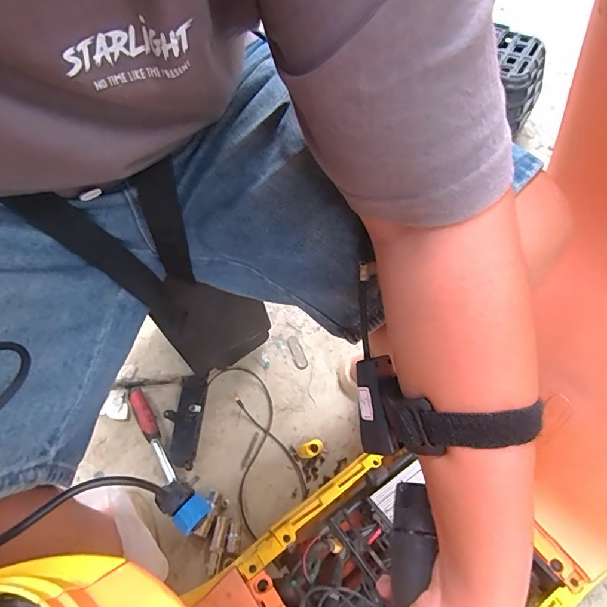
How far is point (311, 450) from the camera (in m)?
0.695
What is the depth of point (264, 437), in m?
0.700
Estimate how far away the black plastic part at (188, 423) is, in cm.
70.7
